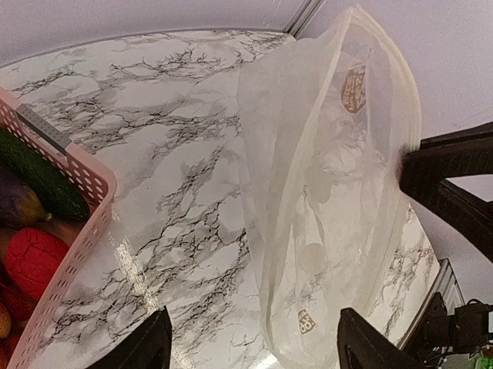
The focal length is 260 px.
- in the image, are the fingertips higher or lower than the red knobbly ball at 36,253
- The fingertips are lower in the image.
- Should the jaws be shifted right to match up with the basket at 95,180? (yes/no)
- No.
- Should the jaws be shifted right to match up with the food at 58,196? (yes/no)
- No.
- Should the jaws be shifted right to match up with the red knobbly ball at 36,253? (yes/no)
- No.
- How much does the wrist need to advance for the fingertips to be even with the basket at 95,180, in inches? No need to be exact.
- Around 5 inches.
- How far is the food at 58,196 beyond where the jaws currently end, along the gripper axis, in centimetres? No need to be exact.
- Around 12 centimetres.
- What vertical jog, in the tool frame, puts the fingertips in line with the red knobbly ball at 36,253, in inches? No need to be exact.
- 1 inch down.
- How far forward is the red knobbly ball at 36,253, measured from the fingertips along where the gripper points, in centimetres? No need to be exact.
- Around 6 centimetres.
